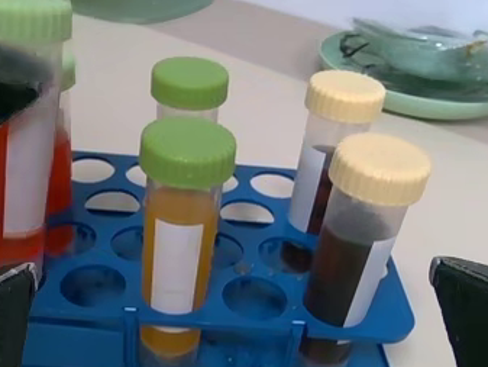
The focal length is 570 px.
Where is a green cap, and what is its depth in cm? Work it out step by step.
Location: (186, 153)
Endpoints: (141, 149), (235, 156)
Apparent size = √((235 − 141)² + (156 − 149)²) = 94 px
Physical size ≈ 3.2 cm
Distance = focal length × physical size / apparent size = 570 × 3.2 / 94 = 19.4 cm
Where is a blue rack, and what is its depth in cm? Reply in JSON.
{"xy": [90, 311], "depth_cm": 22.7}
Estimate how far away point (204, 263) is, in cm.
21.9
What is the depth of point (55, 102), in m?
0.202
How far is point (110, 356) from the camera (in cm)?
23.9
